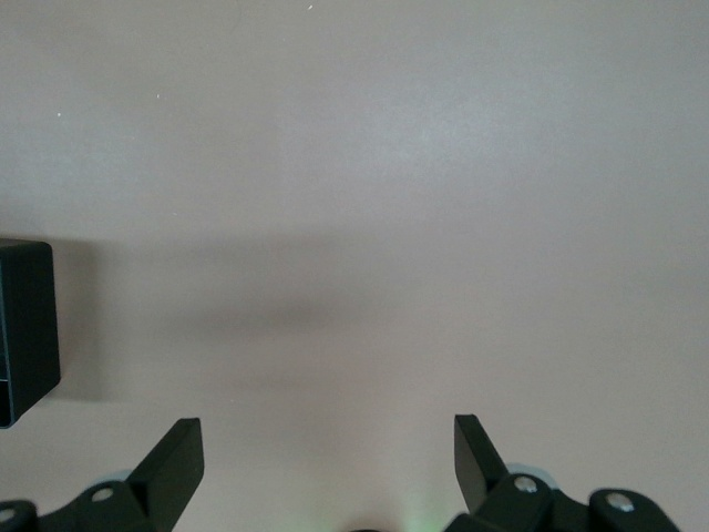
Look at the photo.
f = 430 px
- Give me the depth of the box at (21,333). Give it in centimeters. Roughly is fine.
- approximately 56 centimeters
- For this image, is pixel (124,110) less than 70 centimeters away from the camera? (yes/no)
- yes
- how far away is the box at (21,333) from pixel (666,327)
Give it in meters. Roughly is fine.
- approximately 0.89 meters
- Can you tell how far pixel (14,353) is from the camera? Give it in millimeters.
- approximately 549 millimeters
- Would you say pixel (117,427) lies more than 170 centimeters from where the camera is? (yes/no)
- no
